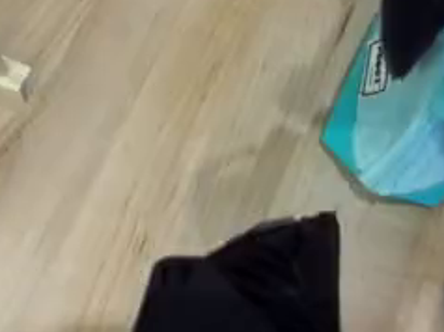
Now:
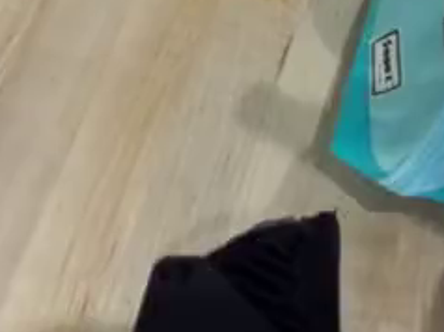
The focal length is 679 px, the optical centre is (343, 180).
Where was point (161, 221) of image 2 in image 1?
[220, 167]
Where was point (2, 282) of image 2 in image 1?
[68, 213]
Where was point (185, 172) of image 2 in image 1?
[245, 125]
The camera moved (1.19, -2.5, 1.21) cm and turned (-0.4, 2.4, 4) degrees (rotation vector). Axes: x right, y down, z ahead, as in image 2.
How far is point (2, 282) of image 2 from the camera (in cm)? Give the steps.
Same point in image 1: (68, 213)
Lens distortion: small
Corrected for the turn = (68, 213) rotated by (0.4, -2.4, -4) degrees = (37, 229)
Parallax in y = 229 - 282 = -53 px
Pixels from centre = 229 - 180 = 49 px
Depth = (focal length * move down - pixels from centre * move ahead) / parallax = (679 * (-2.5) - 49 * 1.21) / (-53) = (-1697.5 - 59.29) / (-53) = -1756.79 / (-53) = 33.1 cm
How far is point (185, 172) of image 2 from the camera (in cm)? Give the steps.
Same point in image 1: (245, 125)
Lens distortion: small
Corrected for the turn = (245, 125) rotated by (0.4, -2.4, -4) degrees = (212, 128)
Parallax in y = 128 - 172 = -44 px
Pixels from centre = 128 - 180 = -52 px
Depth = (focal length * move down - pixels from centre * move ahead) / parallax = (679 * (-2.5) - (-52) * 1.21) / (-44) = (-1697.5 - (-62.92)) / (-44) = -1634.58 / (-44) = 37.1 cm
